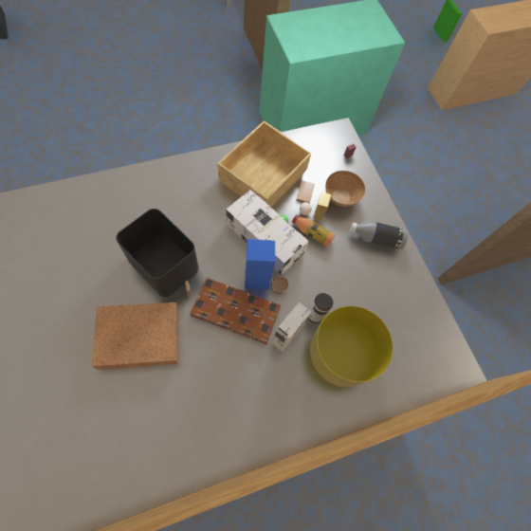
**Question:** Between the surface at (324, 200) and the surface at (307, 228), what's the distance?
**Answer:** Approximately 11cm.

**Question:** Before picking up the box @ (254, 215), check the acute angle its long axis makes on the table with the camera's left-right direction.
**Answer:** Approximately 45°.

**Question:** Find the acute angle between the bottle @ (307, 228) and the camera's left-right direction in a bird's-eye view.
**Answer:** Approximately 33°.

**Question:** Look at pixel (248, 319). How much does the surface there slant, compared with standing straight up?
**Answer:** Approximately 90°.

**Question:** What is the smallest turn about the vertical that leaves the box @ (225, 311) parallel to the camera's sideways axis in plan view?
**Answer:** Approximately 20°.

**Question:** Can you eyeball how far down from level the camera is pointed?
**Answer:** Approximately 66°.

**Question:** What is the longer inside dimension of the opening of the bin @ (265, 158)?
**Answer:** Approximately 24cm.

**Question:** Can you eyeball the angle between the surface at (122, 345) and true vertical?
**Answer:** Approximately 90°.

